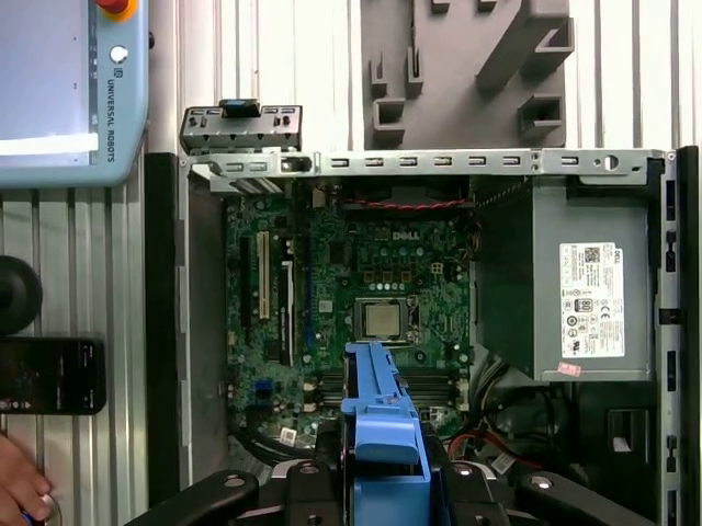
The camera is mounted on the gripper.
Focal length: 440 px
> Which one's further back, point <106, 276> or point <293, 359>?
point <106, 276>
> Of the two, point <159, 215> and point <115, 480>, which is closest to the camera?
point <159, 215>
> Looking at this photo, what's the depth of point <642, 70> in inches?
17.5
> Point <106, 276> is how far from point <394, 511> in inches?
17.3
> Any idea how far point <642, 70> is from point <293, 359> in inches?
18.0
